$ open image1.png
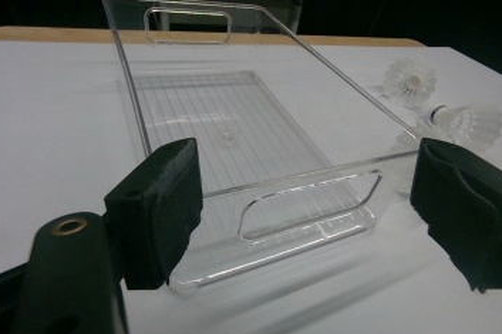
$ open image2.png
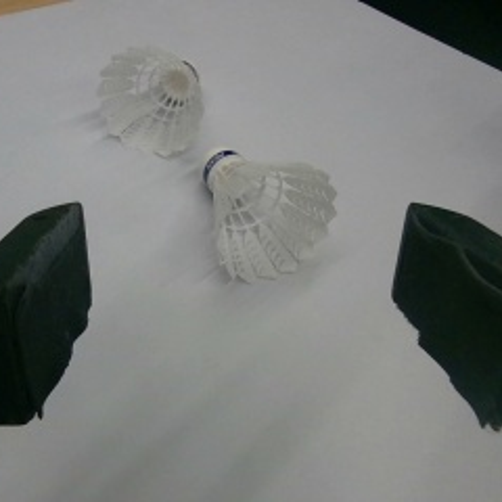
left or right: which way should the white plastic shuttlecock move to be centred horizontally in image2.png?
Right.
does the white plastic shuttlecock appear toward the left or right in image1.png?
Right.
